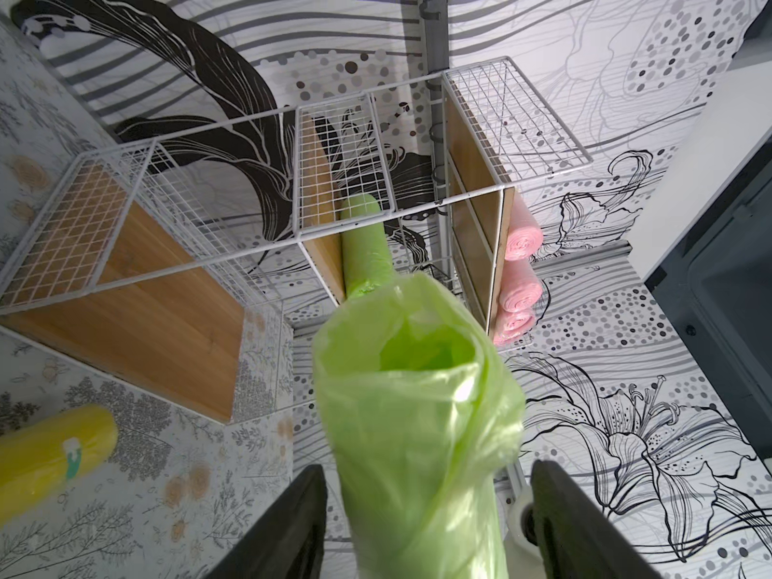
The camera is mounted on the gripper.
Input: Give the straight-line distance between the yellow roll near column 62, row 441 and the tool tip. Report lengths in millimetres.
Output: 302
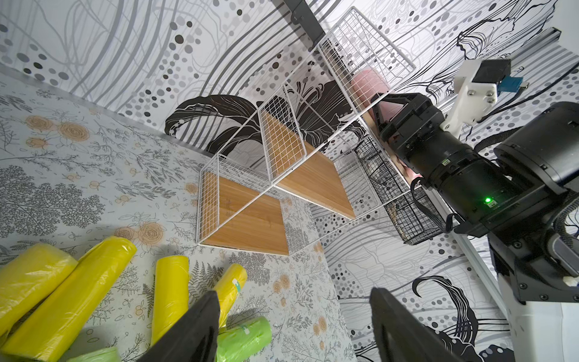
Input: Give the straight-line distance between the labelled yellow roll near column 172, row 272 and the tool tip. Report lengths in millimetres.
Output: 337
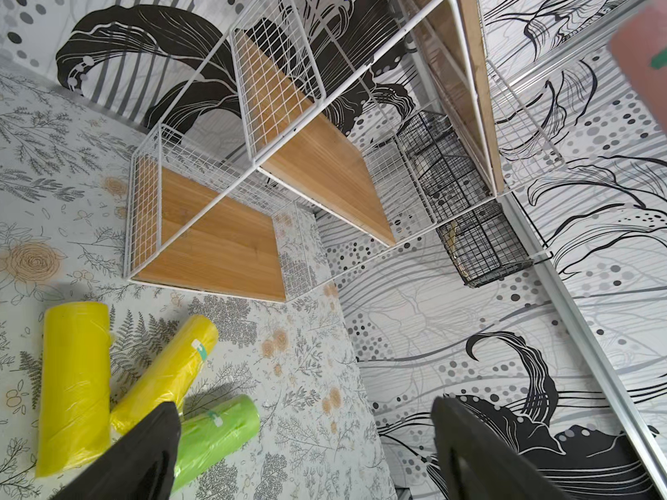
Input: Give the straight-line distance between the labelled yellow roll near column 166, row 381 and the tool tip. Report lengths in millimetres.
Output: 263
